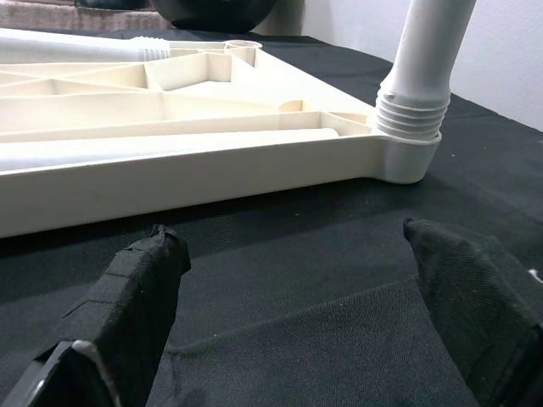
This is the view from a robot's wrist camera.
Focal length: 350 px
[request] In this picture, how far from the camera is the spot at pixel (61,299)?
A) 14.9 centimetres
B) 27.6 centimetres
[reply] A
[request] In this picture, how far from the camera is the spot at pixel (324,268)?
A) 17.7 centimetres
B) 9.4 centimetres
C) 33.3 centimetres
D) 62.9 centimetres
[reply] A
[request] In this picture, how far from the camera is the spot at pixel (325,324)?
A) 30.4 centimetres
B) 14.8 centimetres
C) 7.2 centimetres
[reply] B
